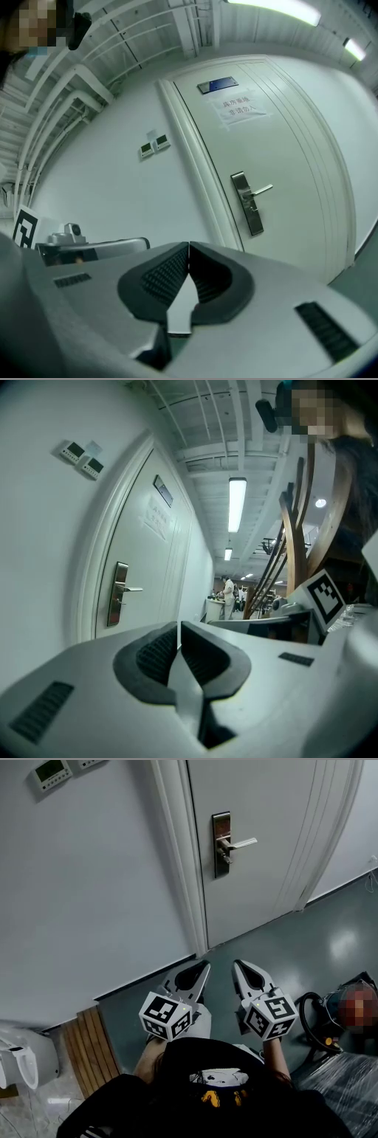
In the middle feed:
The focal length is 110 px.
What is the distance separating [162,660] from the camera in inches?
3.04

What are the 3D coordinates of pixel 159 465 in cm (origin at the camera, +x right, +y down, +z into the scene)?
(-21.2, -80.4, 65.1)

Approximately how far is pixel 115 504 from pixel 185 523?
0.94 meters

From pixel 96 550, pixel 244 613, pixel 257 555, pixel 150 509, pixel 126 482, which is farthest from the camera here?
pixel 257 555

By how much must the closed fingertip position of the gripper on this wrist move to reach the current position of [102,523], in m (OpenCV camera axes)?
(-0.350, -0.245, 0.249)

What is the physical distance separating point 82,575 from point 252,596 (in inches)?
119.33

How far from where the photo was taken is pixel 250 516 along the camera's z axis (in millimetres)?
2018

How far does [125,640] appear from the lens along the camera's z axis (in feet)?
0.21

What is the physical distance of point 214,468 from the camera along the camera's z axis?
1.13 meters

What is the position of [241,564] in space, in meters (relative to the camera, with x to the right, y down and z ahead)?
(1.965, -0.176, 3.989)

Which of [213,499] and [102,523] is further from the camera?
[213,499]

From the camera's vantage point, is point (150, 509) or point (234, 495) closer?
point (150, 509)

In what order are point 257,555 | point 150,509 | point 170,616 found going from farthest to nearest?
point 257,555
point 170,616
point 150,509

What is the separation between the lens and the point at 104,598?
42.3cm

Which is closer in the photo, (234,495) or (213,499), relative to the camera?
(234,495)

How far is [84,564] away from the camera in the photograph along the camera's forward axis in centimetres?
31.0

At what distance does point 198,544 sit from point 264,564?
126.14 inches

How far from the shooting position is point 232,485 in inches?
42.10

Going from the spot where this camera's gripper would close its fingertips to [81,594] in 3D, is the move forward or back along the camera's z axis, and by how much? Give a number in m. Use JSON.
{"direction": "forward", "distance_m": 0.191}

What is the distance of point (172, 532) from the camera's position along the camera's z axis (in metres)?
1.01

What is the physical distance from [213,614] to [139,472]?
3364 millimetres

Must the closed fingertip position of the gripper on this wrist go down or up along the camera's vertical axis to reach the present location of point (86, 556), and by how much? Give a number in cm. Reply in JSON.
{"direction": "up", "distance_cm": 9.8}

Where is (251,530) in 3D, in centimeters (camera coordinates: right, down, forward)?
(153.4, -93.7, 249.0)

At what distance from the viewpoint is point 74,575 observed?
0.29 meters

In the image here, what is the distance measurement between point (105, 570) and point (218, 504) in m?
2.08

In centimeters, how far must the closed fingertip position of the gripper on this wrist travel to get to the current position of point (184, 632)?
1.6

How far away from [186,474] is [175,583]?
1282mm
